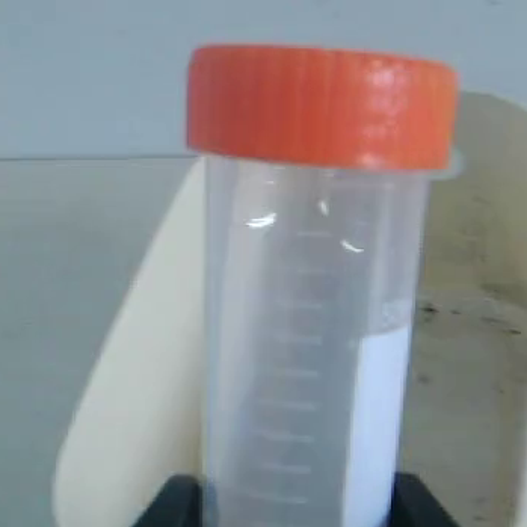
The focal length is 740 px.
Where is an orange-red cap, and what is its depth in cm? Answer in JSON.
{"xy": [323, 103], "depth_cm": 8.2}
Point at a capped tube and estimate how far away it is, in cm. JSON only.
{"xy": [320, 348], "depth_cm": 9.2}
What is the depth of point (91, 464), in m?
0.310
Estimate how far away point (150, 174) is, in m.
0.630
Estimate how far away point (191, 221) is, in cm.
37.0
